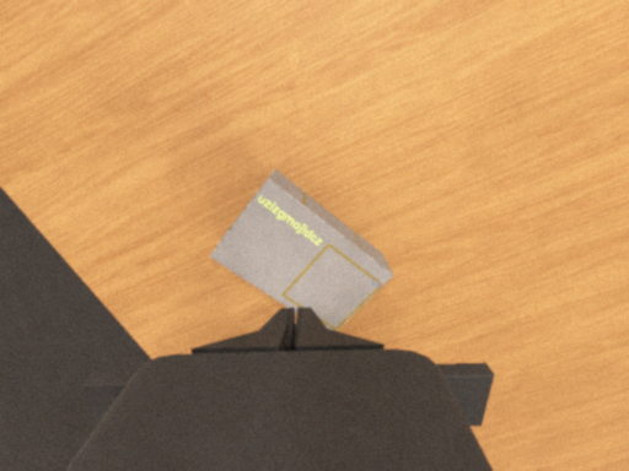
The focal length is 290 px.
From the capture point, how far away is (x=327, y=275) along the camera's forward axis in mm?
206

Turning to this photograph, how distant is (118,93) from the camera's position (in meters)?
0.194

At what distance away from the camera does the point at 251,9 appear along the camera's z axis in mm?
179

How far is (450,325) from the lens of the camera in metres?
0.273

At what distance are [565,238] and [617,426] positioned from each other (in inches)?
10.58

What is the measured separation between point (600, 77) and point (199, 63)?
266mm

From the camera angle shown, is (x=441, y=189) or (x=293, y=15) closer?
(x=293, y=15)

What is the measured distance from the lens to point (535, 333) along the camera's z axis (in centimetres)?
27.9

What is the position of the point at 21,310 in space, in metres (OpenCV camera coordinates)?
(-1.104, 0.285, 1.110)

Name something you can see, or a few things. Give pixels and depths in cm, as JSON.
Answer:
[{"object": "box", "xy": [302, 254], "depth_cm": 20.0}]

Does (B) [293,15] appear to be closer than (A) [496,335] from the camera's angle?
Yes

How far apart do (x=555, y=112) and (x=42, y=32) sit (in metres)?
0.338

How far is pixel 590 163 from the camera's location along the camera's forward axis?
220 millimetres

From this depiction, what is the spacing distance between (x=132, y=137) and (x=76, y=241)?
9.8 centimetres

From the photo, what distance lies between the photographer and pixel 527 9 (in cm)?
18.2

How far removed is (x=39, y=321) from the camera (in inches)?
44.50

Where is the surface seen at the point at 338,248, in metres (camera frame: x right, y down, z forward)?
(0.016, 0.009, 0.199)
